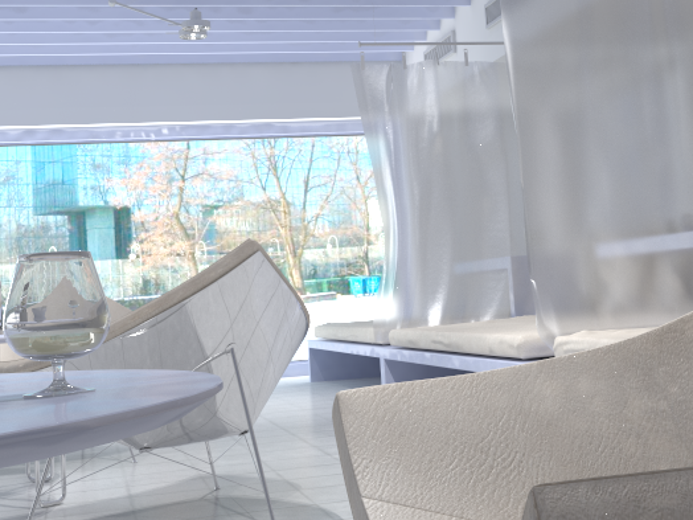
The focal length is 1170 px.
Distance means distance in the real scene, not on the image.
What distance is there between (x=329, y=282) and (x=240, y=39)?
10.6ft

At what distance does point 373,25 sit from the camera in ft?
27.1

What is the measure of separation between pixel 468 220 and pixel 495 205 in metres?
0.17

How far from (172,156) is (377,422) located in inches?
375

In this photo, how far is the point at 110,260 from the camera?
1059 cm

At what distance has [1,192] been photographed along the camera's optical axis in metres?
10.4

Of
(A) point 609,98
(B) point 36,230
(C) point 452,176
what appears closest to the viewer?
(A) point 609,98

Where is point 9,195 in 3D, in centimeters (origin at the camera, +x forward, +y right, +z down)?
(1043, -294, -58)

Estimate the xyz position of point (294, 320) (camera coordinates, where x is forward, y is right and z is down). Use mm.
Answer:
(3426, -149, 174)

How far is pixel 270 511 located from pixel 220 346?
46 centimetres

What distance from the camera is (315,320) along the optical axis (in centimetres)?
1097

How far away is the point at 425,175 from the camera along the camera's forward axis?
21.3ft

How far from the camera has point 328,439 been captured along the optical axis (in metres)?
4.97

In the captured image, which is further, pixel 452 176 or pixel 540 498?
pixel 452 176

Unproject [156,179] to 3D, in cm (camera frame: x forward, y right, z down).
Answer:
(1071, -172, -74)

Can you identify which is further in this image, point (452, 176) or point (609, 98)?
point (452, 176)

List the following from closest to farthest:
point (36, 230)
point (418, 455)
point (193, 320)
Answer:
point (418, 455)
point (193, 320)
point (36, 230)

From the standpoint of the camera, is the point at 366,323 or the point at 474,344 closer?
the point at 474,344

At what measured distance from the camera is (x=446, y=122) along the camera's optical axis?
647cm

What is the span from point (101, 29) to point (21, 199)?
3.05 m

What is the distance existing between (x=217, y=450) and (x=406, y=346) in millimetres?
1346

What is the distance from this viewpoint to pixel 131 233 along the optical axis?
1065 cm

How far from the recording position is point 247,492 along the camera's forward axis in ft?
12.3
